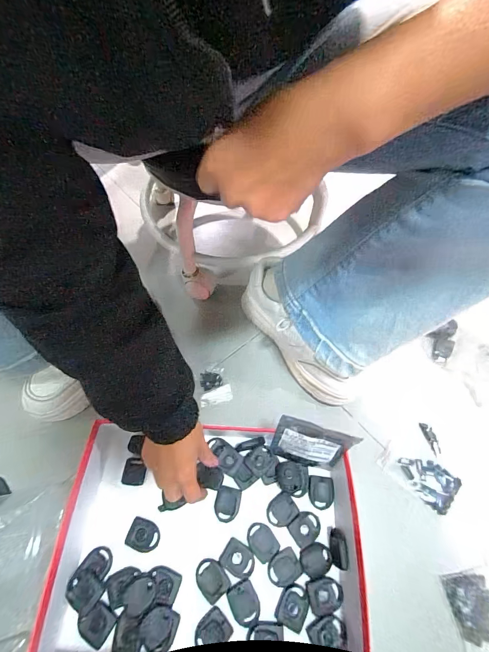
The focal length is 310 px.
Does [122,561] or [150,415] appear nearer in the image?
[150,415]

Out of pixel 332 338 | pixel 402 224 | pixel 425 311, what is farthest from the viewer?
pixel 332 338

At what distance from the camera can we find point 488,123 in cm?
19.1

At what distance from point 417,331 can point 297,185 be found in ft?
0.692

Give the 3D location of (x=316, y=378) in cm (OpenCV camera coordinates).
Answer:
(10.4, 7.5, 44.6)

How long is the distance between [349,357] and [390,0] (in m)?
0.323

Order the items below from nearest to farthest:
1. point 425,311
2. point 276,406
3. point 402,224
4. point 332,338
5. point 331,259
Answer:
point 402,224
point 425,311
point 331,259
point 332,338
point 276,406

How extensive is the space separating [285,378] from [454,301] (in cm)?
26.0

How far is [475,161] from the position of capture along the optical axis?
0.202 metres

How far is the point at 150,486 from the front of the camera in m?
0.404

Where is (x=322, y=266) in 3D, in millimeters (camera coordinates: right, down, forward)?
(90, -69, 354)

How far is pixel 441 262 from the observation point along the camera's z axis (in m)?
0.272

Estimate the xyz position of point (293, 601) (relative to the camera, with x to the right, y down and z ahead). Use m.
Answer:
(0.055, 0.311, 0.347)

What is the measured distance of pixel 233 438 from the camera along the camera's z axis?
1.428ft

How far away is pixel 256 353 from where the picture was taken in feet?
1.673

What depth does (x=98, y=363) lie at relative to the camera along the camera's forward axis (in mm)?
281

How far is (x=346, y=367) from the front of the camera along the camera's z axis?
1.268ft

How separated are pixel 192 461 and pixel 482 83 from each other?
0.380m

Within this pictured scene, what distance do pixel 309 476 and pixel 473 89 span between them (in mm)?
409

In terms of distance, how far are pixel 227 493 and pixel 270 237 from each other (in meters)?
0.474

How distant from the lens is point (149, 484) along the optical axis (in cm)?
40.6

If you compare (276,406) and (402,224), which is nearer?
(402,224)

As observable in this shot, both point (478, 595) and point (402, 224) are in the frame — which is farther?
point (478, 595)
